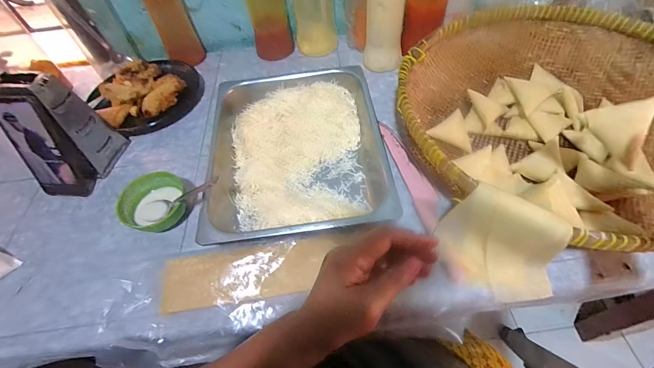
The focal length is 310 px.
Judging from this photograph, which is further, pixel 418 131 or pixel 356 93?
pixel 356 93

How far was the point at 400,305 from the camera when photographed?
385mm

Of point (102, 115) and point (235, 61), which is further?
point (235, 61)

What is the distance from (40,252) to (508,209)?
63.0 centimetres

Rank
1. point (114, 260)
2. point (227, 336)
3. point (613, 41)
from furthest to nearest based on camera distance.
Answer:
point (613, 41) > point (114, 260) > point (227, 336)

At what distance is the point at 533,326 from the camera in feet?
3.51

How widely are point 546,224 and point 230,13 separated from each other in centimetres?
70.7

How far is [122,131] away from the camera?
0.56 m

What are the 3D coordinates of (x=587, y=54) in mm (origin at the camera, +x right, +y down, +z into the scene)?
(448, -222, 539)

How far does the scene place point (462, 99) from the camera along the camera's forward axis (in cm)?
55.8

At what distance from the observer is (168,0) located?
2.036 feet

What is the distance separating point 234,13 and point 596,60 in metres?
0.70

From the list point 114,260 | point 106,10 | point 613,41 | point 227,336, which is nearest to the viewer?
point 227,336

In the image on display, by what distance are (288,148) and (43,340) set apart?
0.40 metres

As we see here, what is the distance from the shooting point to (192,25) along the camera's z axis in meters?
0.68

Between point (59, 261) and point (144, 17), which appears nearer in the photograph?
point (59, 261)

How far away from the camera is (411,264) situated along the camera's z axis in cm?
24.7

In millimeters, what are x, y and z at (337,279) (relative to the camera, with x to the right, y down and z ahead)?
(8, 72, 236)

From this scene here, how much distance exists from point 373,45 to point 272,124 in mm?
261

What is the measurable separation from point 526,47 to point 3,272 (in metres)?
0.90

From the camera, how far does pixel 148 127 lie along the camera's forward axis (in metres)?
0.59

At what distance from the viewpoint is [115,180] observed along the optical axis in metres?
0.53

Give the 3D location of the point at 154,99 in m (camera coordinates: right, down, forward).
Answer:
(-0.327, -0.160, 0.593)
